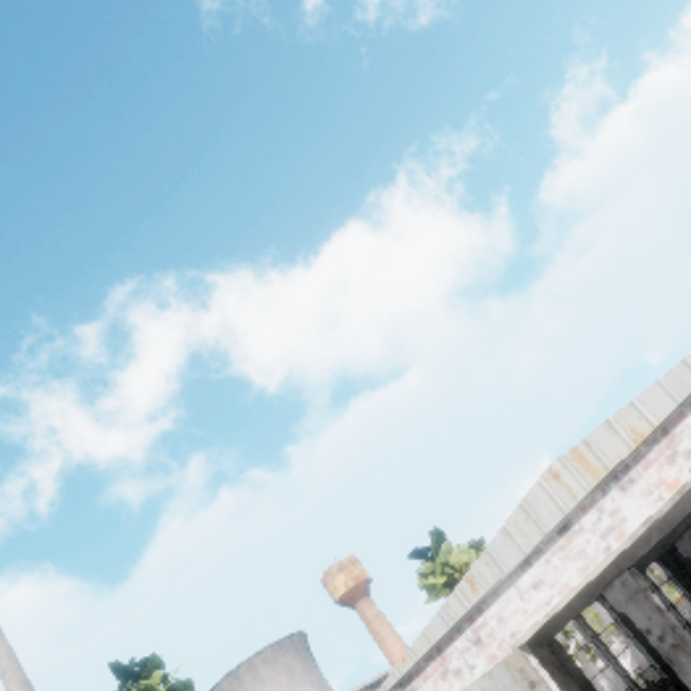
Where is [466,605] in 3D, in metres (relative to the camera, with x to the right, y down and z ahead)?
(2.26, 4.66, 14.84)

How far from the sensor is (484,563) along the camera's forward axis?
14.6 m

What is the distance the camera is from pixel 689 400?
12.7 m

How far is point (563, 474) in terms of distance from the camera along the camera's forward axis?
13.7 m

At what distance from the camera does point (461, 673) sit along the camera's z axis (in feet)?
49.8

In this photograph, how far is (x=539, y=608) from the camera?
14.2 meters

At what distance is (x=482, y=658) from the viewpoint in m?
14.9

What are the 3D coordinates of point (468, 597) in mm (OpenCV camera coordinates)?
(2305, 4509, 14810)

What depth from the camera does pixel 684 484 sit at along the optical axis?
41.6 feet

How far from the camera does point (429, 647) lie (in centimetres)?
1531

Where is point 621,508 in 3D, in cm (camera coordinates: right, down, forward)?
(462, 269, 1333)

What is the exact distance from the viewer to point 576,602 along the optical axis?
19.5m
